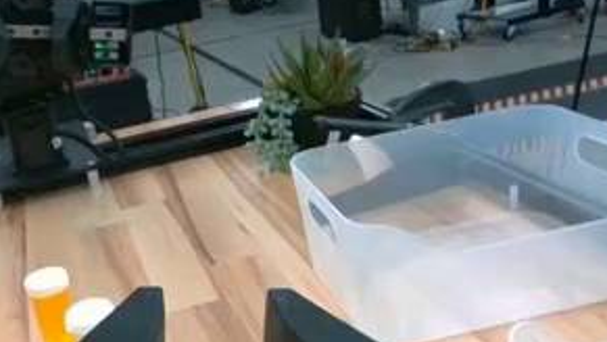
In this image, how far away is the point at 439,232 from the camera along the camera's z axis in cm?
51.7

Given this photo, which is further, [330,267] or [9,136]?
[9,136]

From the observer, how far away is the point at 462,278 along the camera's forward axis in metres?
0.391

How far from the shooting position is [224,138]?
2.495 feet

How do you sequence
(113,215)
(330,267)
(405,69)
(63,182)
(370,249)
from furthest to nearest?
(405,69)
(63,182)
(113,215)
(330,267)
(370,249)

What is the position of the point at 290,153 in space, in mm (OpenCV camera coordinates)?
(-15, -17, 675)

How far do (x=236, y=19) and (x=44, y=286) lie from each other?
15.944 ft

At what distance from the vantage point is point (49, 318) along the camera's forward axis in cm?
37.9

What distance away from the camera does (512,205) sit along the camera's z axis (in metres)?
0.545

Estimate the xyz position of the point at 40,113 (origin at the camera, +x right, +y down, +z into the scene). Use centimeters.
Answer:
(-27.5, -6.1, 67.0)

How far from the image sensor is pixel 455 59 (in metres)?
4.500

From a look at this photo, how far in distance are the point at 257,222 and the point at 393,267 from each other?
0.695 feet

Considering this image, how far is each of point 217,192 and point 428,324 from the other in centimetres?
29.4

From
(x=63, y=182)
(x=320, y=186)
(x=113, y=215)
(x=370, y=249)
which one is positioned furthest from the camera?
(x=63, y=182)

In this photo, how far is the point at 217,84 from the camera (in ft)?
12.454

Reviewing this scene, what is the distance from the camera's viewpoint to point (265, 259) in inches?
20.09

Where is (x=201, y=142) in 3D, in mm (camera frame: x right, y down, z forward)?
(-116, -32, 749)

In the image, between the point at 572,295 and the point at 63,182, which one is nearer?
the point at 572,295

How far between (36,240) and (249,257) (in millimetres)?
208

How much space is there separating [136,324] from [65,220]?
1.860 feet

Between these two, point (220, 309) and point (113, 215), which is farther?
point (113, 215)

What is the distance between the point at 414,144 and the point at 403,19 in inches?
186.54

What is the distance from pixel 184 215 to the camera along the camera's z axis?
599 millimetres
